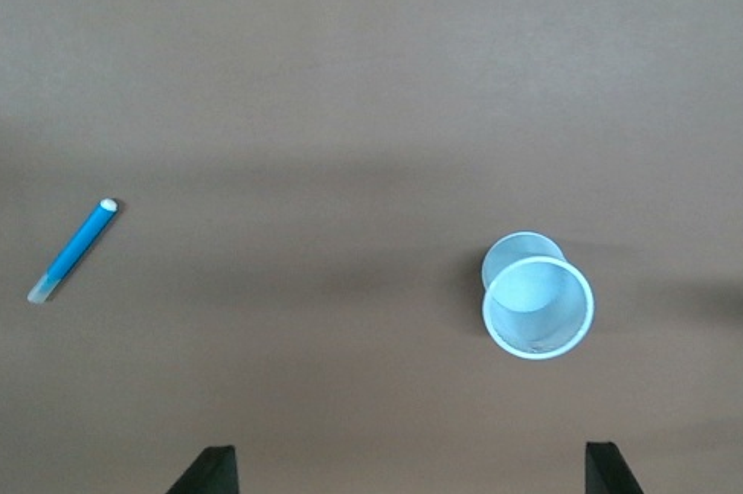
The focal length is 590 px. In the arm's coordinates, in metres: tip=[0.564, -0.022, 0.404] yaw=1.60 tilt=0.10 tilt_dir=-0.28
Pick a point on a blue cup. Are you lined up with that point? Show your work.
Blue cup: at (539, 307)
Going straight down, the gripper lands at: (449, 210)
Offset right in the picture ≈ 0.086 m
Offset up in the picture ≈ -0.095 m
Picture right, in the arm's axes = (cos(yaw), sin(yaw)) = (cos(1.60), sin(1.60)) = (-0.029, 1.000)
Picture up, in the arm's axes = (-sin(yaw), cos(yaw)) = (-1.000, -0.029)
Move = offset right * picture right + offset up * picture up = 0.086 * (-0.029, 1.000) + (-0.095) * (-1.000, -0.029) = (0.093, 0.089) m
New position = tip + move = (0.564, -0.022) + (0.093, 0.089) = (0.657, 0.067) m
Length of the move = sqrt(0.093^2 + 0.089^2) = 0.129 m
Lined up (within 0.02 m)? 0.129 >= 0.02, so no
